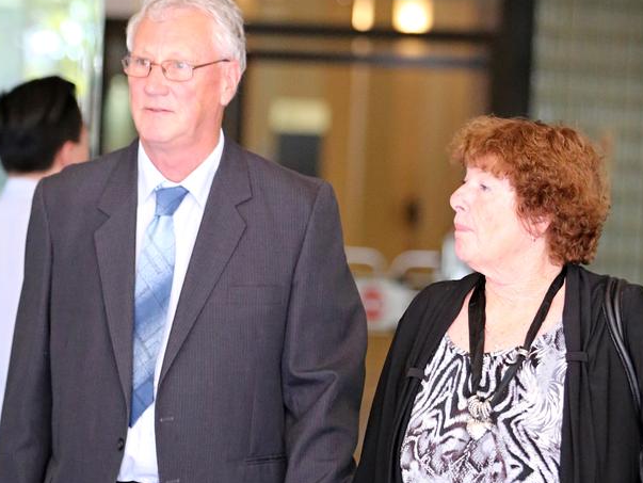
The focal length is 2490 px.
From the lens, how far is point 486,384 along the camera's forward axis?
605cm

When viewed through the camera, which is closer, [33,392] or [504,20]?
[33,392]

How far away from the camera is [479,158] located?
6356 mm

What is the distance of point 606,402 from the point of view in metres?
5.86

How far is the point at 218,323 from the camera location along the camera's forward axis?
240 inches

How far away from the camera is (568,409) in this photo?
19.1 ft

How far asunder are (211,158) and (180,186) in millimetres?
144

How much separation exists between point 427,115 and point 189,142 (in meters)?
19.2

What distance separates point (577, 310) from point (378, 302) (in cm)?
1256

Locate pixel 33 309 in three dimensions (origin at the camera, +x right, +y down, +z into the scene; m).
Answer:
(-0.74, 0.18, 6.39)

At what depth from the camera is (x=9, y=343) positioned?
777 centimetres

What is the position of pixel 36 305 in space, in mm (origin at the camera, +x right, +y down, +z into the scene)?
(-729, 164, 6379)

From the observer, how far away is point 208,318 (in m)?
6.09

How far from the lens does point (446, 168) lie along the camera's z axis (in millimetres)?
24266

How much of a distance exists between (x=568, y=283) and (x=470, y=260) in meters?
0.26

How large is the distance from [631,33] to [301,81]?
38.9ft

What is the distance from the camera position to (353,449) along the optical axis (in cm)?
638

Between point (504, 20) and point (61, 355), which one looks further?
point (504, 20)

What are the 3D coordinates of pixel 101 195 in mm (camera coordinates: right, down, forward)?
(-568, -119, 6445)

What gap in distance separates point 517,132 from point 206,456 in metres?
1.16

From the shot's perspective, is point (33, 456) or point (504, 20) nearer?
point (33, 456)
